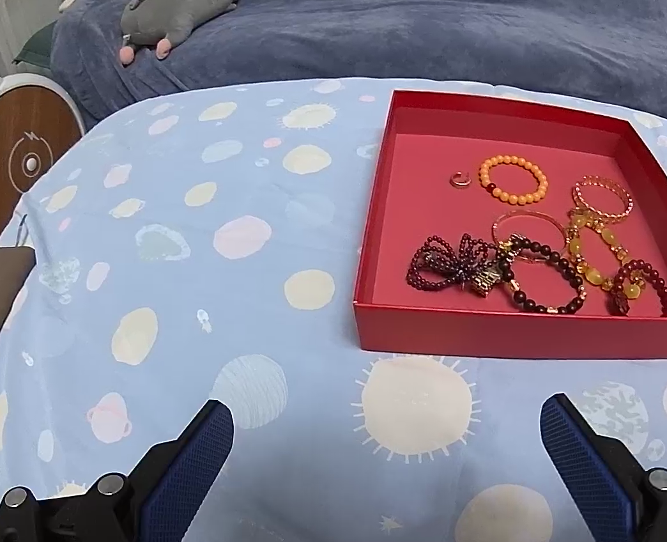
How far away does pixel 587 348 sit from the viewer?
0.617 ft

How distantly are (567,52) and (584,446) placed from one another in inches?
37.69

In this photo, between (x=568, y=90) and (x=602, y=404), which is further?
(x=568, y=90)

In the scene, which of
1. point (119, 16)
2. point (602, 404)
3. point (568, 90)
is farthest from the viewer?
point (119, 16)

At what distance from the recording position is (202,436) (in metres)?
0.09

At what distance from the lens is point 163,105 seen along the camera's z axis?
52.7cm

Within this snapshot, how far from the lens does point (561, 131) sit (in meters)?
0.32

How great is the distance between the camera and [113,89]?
926mm

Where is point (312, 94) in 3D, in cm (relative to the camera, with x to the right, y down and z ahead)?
(-3.2, -22.3, 46.4)

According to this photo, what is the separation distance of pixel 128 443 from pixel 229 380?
0.264ft

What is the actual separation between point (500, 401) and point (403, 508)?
0.08m

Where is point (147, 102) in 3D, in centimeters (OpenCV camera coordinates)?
(-31.3, -27.5, 55.4)

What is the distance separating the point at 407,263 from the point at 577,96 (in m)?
0.80

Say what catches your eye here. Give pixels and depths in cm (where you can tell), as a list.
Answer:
- small ring (460,179)
- orange bead bracelet (512,179)
- yellow bead strand (597,255)
- gold bangle (604,199)
- red box (536,335): 18.6 cm

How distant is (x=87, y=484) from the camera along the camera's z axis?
0.19 meters

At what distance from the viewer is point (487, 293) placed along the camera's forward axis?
0.24 metres

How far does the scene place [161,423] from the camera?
0.695 ft

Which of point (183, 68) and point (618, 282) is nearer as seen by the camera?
point (618, 282)
